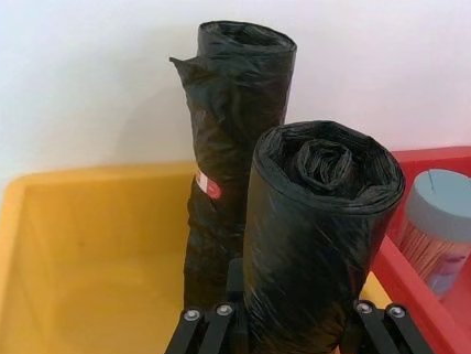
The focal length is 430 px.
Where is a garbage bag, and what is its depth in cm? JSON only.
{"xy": [310, 231], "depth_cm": 11.3}
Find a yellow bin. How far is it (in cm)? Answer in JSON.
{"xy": [58, 296], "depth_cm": 27.4}
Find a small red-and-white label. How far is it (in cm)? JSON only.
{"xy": [206, 185], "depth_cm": 22.7}
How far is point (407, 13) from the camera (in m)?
0.265
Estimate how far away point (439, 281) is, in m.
0.291
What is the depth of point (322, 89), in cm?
28.4
